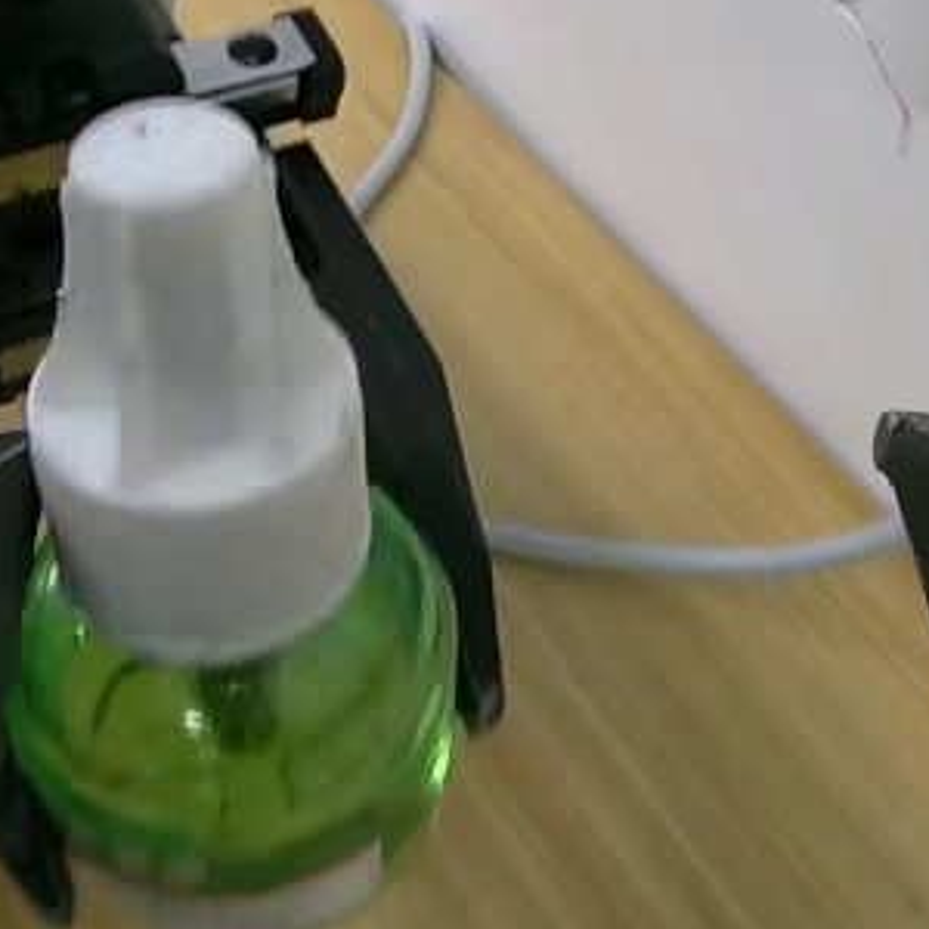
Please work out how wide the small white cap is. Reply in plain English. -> It's about 24 millimetres across.
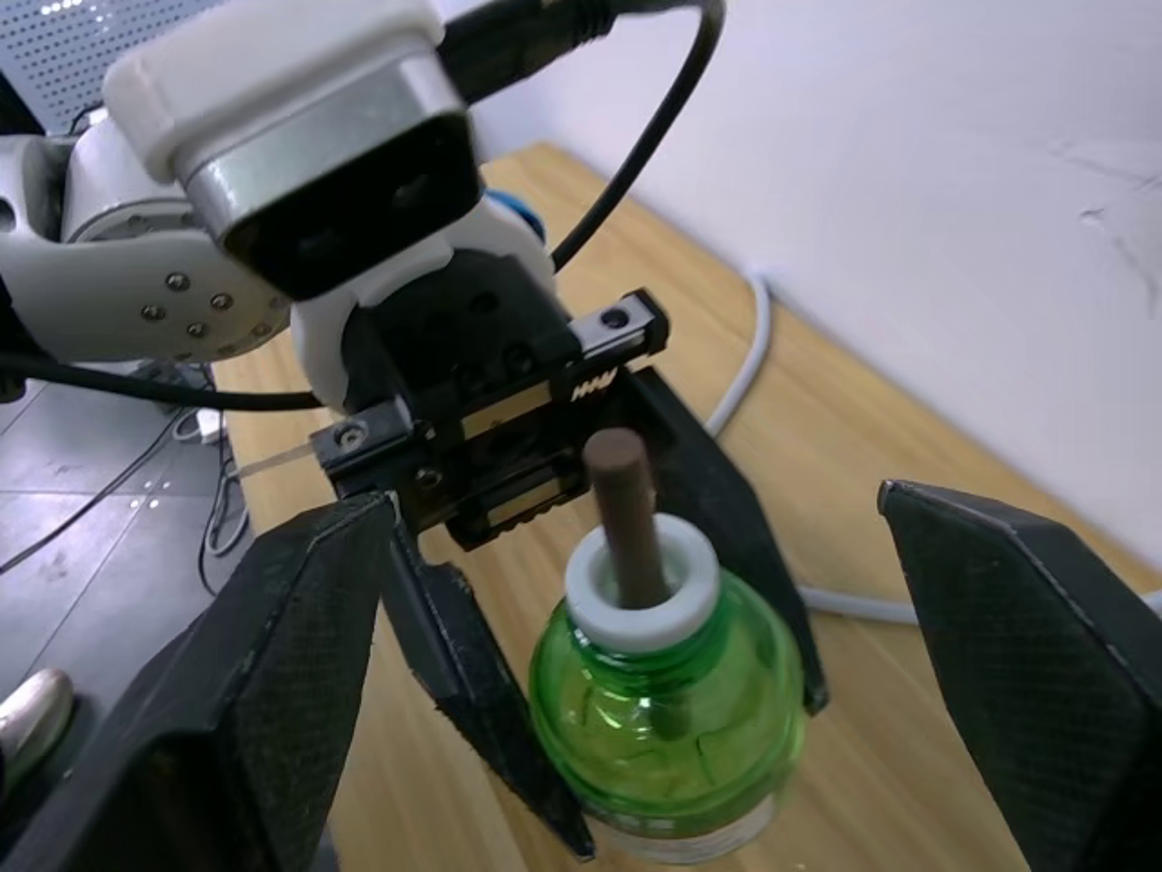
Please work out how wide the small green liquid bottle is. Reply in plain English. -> It's about 42 millimetres across.
